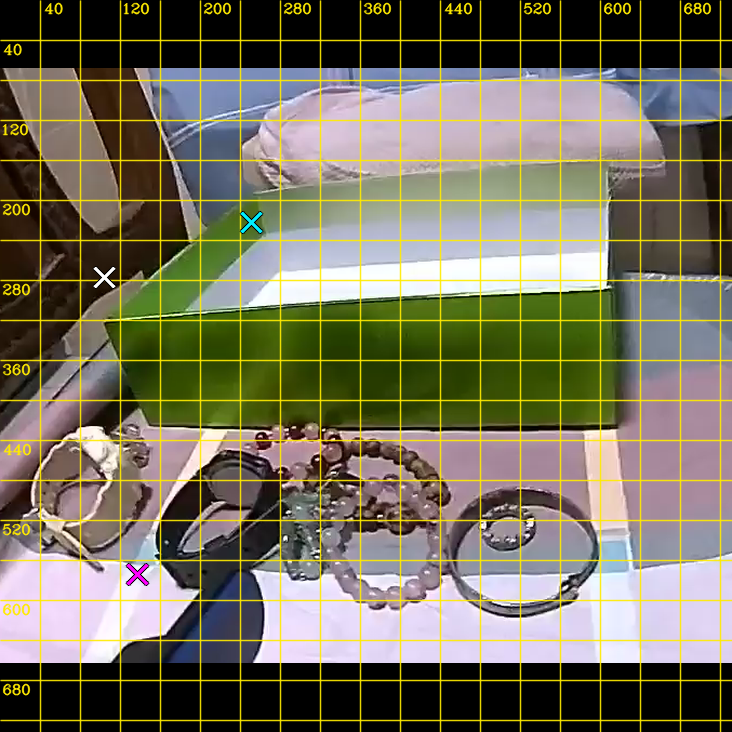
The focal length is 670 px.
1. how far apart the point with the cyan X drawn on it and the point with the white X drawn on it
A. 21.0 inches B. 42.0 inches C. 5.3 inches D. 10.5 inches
C
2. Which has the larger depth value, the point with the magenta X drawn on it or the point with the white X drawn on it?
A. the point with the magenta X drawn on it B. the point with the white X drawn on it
B
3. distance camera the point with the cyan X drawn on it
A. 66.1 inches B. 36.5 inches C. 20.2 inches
C
